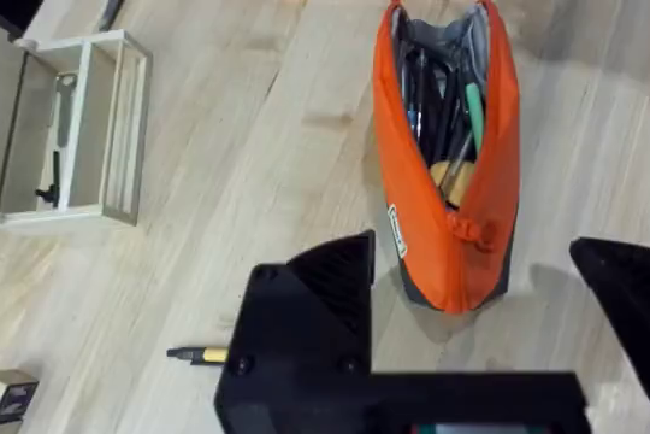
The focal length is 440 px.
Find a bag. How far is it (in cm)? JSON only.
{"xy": [454, 236], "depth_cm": 26.1}
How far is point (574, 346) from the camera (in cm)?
32.2
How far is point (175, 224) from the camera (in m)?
0.40
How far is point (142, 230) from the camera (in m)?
0.41
